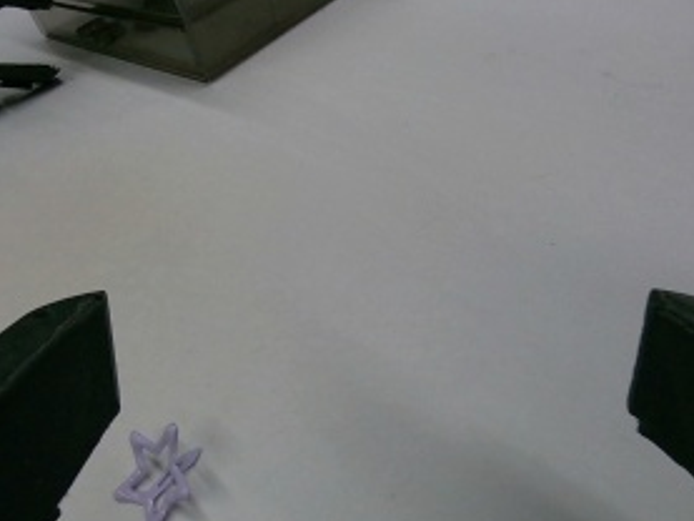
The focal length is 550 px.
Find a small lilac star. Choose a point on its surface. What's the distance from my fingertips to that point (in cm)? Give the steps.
Where the fingertips would meet: pixel (367, 304), depth ≈ 11.2 cm
Small lilac star: pixel (164, 492), depth ≈ 15.0 cm
Forward = object depth − fingertip depth = 15.0 − 11.2 = 3.8 cm
Right of the fingertips ≈ -5.3 cm
Down from the fingertips ≈ 5.4 cm
Distance = √(forward² + right² + down²) = √(3.8² + (-5.3)² + 5.4²) = 8.5 cm
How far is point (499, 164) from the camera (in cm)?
21.5
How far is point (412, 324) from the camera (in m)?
0.17
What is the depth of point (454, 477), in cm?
13.6
